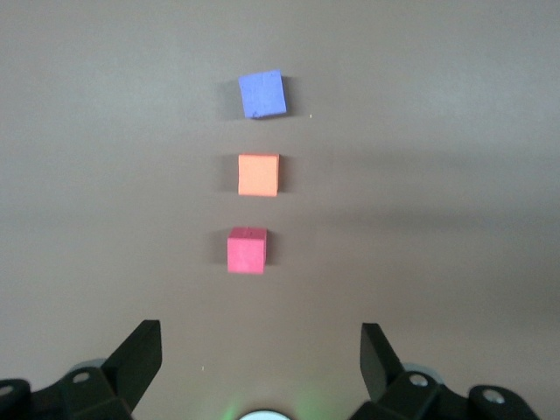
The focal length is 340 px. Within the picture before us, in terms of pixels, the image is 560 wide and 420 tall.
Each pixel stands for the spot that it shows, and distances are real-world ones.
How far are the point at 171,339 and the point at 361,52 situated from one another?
2.035 ft

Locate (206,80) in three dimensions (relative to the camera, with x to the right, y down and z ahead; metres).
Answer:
(-0.122, -0.213, 0.539)

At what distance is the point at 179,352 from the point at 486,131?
689mm

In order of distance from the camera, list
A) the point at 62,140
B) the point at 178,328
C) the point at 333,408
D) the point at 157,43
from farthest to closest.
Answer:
1. the point at 333,408
2. the point at 178,328
3. the point at 62,140
4. the point at 157,43

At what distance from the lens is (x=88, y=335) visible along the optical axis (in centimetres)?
66.6

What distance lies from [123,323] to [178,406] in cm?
21.8

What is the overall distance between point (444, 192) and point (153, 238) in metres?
0.519

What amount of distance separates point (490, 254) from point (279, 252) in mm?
381

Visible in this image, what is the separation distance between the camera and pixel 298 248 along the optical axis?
2.004ft

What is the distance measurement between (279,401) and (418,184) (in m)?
0.515

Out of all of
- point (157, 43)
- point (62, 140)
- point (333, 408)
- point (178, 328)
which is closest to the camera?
point (157, 43)

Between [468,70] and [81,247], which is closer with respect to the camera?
[468,70]

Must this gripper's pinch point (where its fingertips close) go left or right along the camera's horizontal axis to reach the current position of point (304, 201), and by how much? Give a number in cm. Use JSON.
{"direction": "right", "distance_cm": 4.9}

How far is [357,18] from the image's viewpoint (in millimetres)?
512

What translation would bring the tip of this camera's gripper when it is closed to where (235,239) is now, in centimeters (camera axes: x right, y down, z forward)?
(-6.6, -2.1, 38.5)

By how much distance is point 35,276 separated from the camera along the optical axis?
63.4 cm

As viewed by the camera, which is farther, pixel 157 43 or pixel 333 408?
pixel 333 408

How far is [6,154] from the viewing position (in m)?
0.576

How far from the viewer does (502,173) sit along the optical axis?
57.0cm

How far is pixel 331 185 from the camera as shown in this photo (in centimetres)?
58.0

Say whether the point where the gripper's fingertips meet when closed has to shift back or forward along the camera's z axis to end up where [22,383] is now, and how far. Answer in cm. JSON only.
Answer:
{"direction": "back", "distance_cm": 6.5}

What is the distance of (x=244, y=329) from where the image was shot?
65.6 centimetres

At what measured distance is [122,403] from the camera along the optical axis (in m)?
0.085

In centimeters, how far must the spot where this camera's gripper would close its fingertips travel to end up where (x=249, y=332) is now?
52.4

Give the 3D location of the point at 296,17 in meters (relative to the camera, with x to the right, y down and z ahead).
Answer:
(0.021, -0.299, 0.514)

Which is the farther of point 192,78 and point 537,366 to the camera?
point 537,366

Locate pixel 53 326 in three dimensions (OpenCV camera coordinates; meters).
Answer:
(-0.451, 0.223, 0.662)
